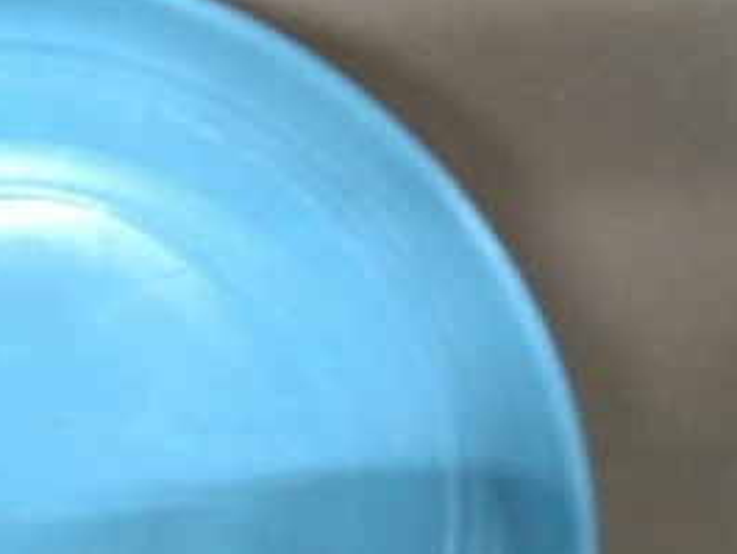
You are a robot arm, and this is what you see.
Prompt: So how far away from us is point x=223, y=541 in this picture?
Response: about 196 millimetres

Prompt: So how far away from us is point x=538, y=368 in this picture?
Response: about 167 millimetres

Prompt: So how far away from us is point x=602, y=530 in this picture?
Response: about 201 millimetres

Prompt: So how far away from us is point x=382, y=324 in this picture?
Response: about 187 millimetres

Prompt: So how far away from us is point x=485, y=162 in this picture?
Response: about 188 millimetres

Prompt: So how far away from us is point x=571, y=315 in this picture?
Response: about 193 millimetres

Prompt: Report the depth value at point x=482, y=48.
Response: about 184 millimetres

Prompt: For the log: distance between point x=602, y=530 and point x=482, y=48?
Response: about 89 millimetres

